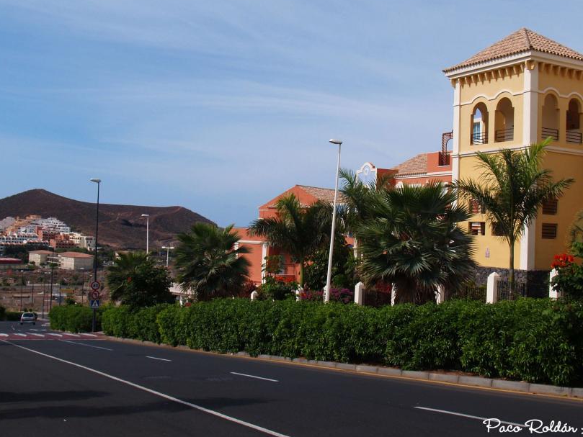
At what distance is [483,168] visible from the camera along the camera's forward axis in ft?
98.5

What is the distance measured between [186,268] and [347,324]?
1642cm

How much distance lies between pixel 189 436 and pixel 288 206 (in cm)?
2557

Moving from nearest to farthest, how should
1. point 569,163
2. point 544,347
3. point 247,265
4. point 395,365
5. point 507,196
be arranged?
point 544,347
point 395,365
point 507,196
point 569,163
point 247,265

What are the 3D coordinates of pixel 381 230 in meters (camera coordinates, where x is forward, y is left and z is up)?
(21.36, -2.71, -0.35)

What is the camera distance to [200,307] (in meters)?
28.5

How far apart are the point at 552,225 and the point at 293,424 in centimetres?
2159

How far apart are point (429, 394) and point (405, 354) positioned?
420 cm

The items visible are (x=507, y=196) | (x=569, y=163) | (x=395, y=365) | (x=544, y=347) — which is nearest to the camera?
(x=544, y=347)

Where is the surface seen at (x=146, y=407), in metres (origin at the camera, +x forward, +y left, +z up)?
(11.42, 2.29, -2.99)

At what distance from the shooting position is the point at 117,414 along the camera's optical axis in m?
10.8

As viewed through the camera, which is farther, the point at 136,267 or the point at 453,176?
the point at 136,267

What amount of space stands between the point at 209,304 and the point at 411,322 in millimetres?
12491

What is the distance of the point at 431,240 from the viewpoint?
21.1 metres

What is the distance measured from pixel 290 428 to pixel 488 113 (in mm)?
23528

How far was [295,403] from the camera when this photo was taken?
1163cm

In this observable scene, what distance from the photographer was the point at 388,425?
31.5ft

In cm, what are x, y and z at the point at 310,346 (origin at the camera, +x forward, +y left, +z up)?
(2081, -57, -372)

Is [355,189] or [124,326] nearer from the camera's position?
[355,189]

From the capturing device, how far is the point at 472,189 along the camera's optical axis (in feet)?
79.9

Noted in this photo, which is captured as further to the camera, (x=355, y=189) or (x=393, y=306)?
(x=355, y=189)

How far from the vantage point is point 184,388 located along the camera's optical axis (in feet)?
45.2

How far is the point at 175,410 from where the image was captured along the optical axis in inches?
436
